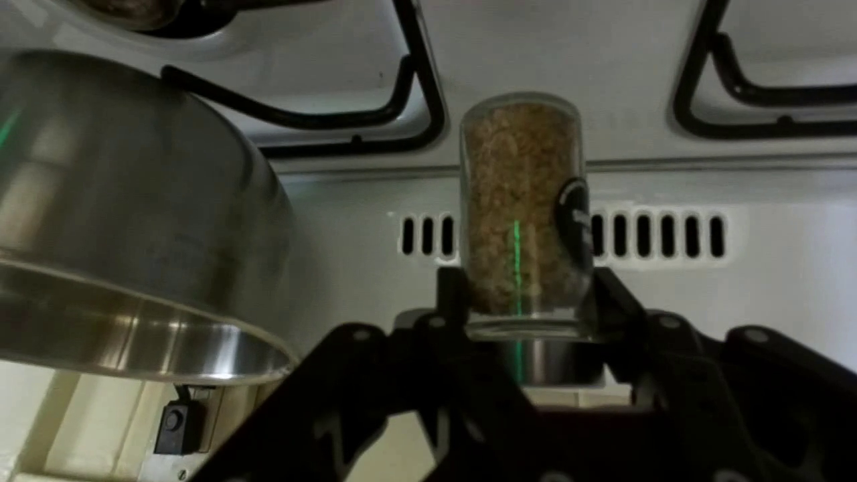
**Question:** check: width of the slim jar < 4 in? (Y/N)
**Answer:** Y

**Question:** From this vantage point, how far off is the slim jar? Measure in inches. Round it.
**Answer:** 6

